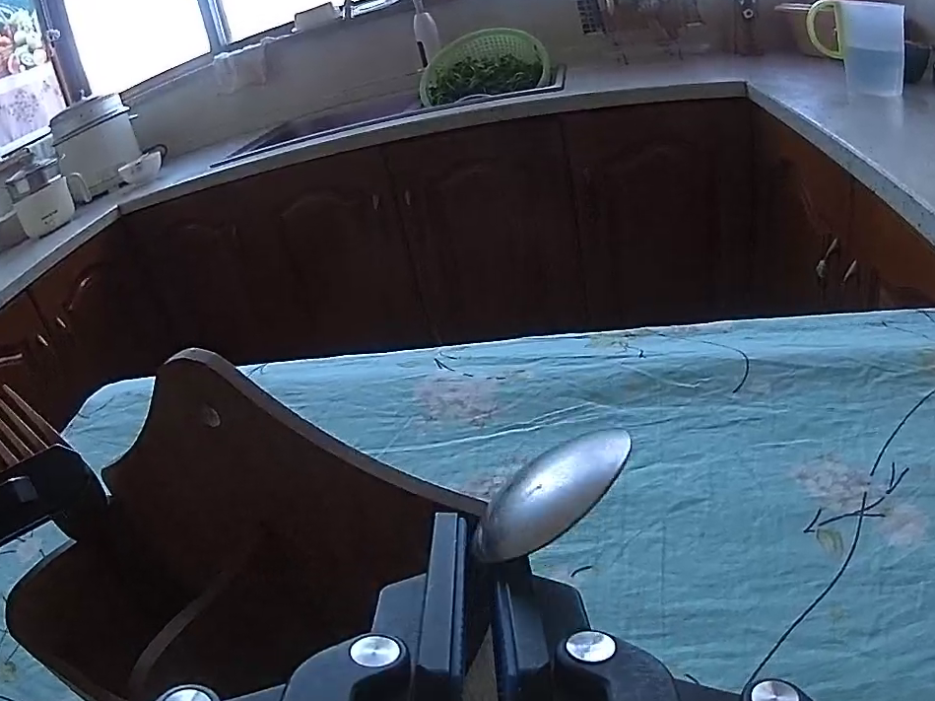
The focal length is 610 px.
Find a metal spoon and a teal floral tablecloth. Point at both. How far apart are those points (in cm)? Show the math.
Metal spoon: pixel (558, 497), depth ≈ 9.8 cm
Teal floral tablecloth: pixel (843, 586), depth ≈ 22.5 cm
Difference across the image ≈ 17.7 cm
Depth difference = 22.5 - 9.8 = 12.7 cm
Straight-line distance = √(difference across the image² + depth difference²) = √(17.7² + 12.7²) = 21.8 cm
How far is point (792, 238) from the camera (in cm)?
83.9
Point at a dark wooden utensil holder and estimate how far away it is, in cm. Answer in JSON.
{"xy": [252, 487], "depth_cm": 14.5}
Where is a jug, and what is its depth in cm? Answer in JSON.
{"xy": [868, 43], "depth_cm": 70.9}
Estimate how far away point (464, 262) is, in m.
1.253
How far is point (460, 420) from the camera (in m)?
0.387
